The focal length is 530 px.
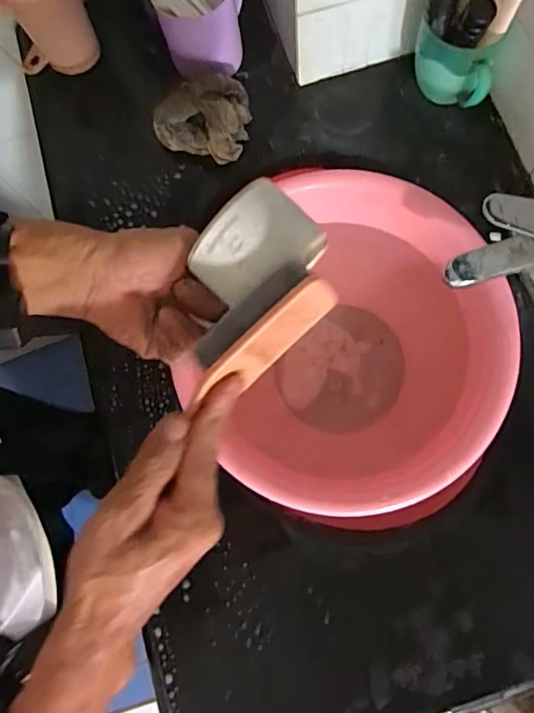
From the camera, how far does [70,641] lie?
0.964 ft

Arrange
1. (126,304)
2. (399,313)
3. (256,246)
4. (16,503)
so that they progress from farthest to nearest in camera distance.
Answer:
(399,313) → (16,503) → (126,304) → (256,246)

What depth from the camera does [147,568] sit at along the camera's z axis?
29.6 cm

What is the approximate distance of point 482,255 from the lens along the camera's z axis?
47.8 cm

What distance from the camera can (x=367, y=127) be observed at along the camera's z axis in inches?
22.67

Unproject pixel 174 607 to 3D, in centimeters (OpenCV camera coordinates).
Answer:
(-8.0, 21.9, 49.2)

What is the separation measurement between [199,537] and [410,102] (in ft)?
1.71

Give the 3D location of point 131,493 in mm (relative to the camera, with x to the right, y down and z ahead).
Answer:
(-73, 73, 301)

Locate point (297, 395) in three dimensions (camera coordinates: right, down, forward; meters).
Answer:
(0.036, 0.040, 0.598)

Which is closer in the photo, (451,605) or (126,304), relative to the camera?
(126,304)

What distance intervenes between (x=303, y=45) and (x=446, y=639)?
59.3cm

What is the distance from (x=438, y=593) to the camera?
471 mm

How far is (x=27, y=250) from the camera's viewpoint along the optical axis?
0.35 m

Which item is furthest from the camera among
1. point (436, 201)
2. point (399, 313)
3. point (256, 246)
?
point (399, 313)

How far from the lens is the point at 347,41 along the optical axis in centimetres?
54.6

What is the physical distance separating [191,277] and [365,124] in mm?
335

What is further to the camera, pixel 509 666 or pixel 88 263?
pixel 509 666

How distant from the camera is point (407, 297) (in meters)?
0.66

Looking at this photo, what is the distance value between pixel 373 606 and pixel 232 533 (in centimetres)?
13.9

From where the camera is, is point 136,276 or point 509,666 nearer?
point 136,276

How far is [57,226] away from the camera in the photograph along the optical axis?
1.169 ft

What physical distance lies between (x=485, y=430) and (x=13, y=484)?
410mm

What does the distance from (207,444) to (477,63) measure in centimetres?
45.1
